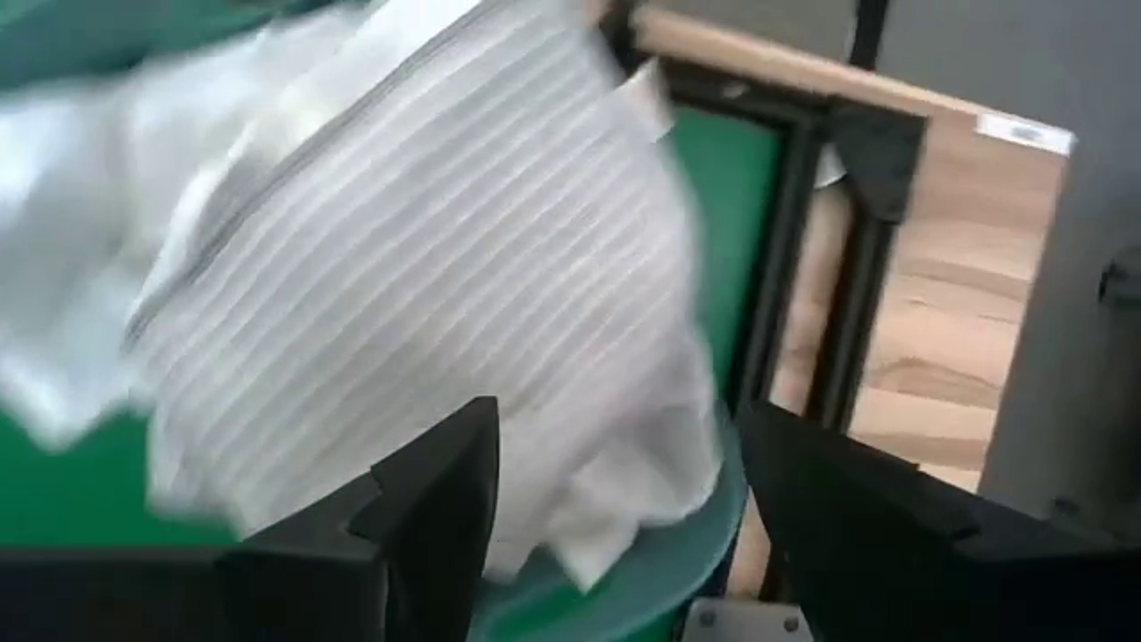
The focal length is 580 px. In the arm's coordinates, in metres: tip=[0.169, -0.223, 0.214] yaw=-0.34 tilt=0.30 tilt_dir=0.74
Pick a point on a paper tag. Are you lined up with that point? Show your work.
Paper tag: pixel (1024, 132)
Where the gripper would land: (574, 358)
Gap right in the image ≈ 0.300 m
Gap up in the image ≈ 0.114 m
Image right, in the arm's axes = (cos(yaw), sin(yaw)) = (cos(-0.34), sin(-0.34)) = (0.943, -0.333)
Image up, in the arm's axes = (-sin(yaw), cos(yaw)) = (0.333, 0.943)
Move = gap right × image right + gap up × image up = 0.300 × (0.943, -0.333) + 0.114 × (0.333, 0.943) = (0.321, 0.008) m
New position = tip + move = (0.169, -0.223) + (0.321, 0.008) = (0.490, -0.215) m
Length of the move = √(0.321² + 0.008²) = 0.321 m
Lined up (within 0.02 m)? 0.321 ≥ 0.02, so no
